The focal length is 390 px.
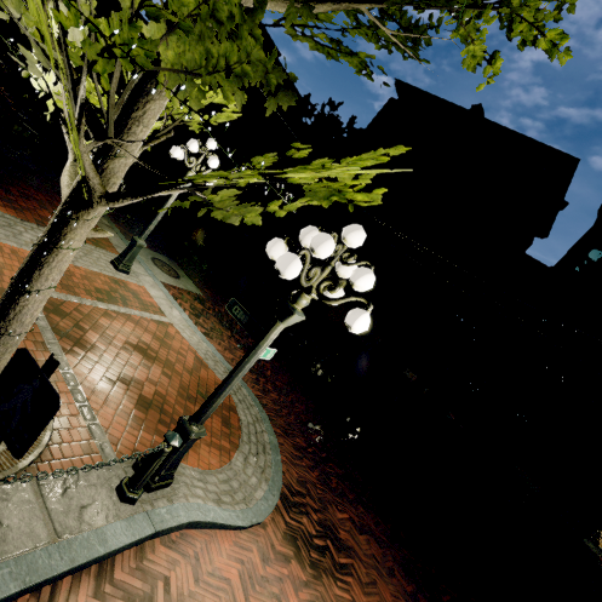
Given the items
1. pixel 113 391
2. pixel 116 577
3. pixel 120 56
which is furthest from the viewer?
pixel 113 391

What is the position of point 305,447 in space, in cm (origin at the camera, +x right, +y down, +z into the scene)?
(6, 319, 858)

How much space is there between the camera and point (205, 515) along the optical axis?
460cm

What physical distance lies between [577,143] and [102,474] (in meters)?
99.8

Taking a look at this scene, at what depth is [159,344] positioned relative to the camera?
7.22 meters

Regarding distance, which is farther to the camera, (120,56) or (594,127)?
(594,127)

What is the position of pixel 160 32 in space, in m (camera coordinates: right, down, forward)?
(-0.88, -1.67, 2.30)

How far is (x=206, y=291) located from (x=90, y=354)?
7544 mm

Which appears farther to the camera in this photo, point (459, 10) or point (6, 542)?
point (459, 10)

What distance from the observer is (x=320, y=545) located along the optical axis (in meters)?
6.07

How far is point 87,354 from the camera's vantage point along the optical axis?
17.8 ft

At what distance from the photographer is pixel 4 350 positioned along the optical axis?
10.6ft

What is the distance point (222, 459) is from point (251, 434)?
1.27 meters

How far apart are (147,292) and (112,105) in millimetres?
6642

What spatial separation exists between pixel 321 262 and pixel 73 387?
21.5 metres

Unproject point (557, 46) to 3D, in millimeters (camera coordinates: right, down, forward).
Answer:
(2449, -2456, 3886)

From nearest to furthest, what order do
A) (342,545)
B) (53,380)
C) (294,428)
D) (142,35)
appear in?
(53,380), (342,545), (294,428), (142,35)

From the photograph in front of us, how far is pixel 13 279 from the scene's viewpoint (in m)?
3.09

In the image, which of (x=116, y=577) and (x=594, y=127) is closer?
(x=116, y=577)

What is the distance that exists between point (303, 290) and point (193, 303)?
25.0 ft

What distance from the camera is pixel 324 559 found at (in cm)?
587

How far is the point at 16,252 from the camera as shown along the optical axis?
6249 millimetres

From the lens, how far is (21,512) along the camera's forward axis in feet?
10.2
